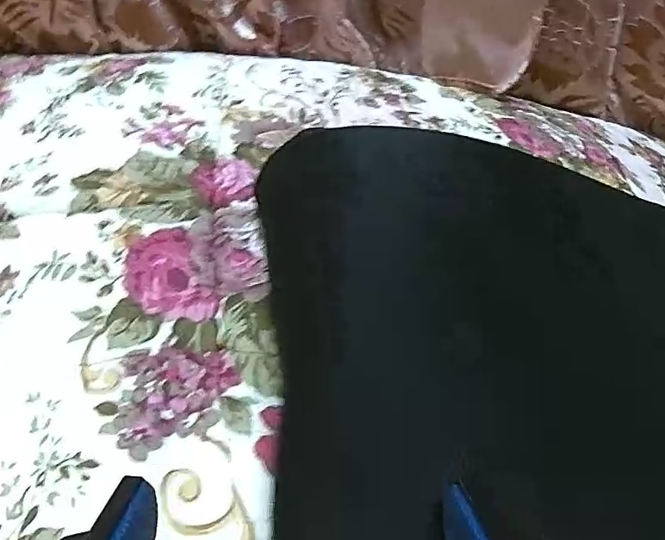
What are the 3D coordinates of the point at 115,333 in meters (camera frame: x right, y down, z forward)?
(-0.097, 0.027, 0.224)

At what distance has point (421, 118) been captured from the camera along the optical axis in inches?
17.91

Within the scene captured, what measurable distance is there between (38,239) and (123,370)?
0.104m

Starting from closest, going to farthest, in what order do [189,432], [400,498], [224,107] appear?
[400,498]
[189,432]
[224,107]

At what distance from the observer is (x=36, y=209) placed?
27.3cm

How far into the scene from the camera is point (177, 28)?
50.4 centimetres

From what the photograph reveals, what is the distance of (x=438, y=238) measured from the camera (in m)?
0.202

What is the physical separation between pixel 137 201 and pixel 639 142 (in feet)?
2.007

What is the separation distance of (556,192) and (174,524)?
223mm

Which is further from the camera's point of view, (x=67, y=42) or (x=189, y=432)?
(x=67, y=42)

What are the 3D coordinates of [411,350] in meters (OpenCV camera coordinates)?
(0.025, 0.025, 0.162)

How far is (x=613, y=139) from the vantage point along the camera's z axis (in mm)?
571

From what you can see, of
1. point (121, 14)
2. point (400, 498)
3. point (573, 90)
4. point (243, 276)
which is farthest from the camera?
point (573, 90)

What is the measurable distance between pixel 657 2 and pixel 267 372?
62.8 centimetres

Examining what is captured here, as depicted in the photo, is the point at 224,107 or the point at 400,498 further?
the point at 224,107

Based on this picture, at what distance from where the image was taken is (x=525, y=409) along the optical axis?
0.151 metres

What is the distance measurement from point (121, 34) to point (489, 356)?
50.2cm

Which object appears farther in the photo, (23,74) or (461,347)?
(23,74)

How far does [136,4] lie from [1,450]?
1.492 ft

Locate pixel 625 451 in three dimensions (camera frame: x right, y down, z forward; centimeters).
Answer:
(9.7, 5.5, 14.7)

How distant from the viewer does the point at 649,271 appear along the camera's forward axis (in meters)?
0.219

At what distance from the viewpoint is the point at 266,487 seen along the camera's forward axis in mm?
184

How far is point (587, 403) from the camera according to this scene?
157mm
